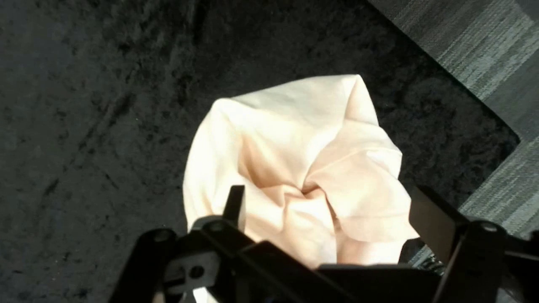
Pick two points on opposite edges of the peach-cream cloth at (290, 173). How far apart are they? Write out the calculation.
True span ≈ 16.6 cm
Endpoints: (183, 180), (399, 167)
Apparent span = sqrt((399 - 183)^2 + (180 - 167)^2) = 216 px
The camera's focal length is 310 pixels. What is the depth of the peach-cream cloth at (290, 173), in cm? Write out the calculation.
Depth = focal length * true span / apparent span = 310 * 16.6 / 216 = 23.8 cm
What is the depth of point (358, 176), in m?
0.234
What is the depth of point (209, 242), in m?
0.108
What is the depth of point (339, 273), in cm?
9.1
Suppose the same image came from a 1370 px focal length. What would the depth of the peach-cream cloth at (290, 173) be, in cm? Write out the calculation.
Depth = focal length * true span / apparent span = 1370 * 16.6 / 216 = 105.3 cm
